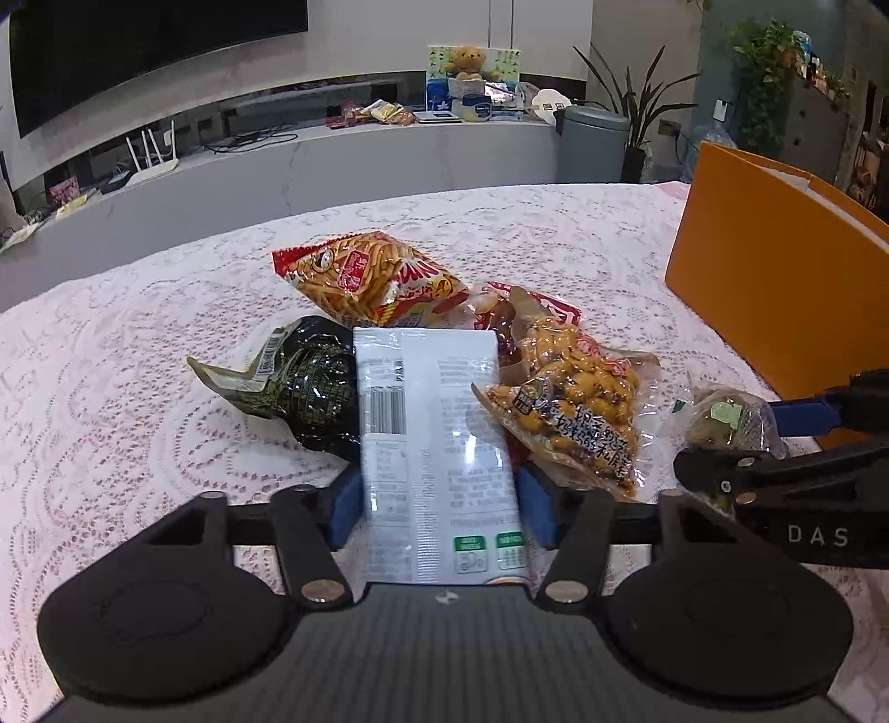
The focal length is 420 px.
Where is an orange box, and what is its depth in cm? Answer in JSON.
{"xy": [776, 257], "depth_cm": 17.7}
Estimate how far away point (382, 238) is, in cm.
22.9
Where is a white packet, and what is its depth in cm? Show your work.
Location: (439, 490)
Edge pixels: (361, 459), (507, 451)
Size in pixels = √((507 − 361)² + (459 − 451)²) = 146 px
True size ≈ 5.4 cm
Depth = focal length × true size ÷ size in pixels = 420 × 5.4 ÷ 146 = 15.5 cm
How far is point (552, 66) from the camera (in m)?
1.362
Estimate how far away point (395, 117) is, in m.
1.233
